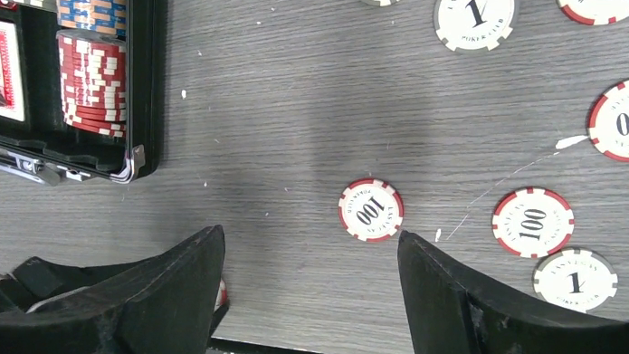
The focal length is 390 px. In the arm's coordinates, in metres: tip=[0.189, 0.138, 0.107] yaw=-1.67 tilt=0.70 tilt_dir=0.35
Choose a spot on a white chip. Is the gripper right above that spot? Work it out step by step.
White chip: at (574, 278)
Going straight down, the gripper lands at: (365, 185)
Offset right in the picture ≈ 0.118 m
Offset up in the picture ≈ -0.044 m
Picture right, in the arm's axes = (cos(yaw), sin(yaw)) = (cos(-1.67), sin(-1.67)) = (-0.099, -0.995)
Picture up, in the arm's axes = (-sin(yaw), cos(yaw)) = (0.995, -0.099)
Move = offset right · picture right + offset up · picture up = 0.118 · (-0.099, -0.995) + (-0.044) · (0.995, -0.099) = (-0.055, -0.113) m
Target = tip + move = (0.189, 0.138) + (-0.055, -0.113) = (0.134, 0.025) m
Distance to move = √((-0.055)² + (-0.113)²) = 0.126 m
Lined up (within 0.02 m)? 0.126 ≥ 0.02, so no
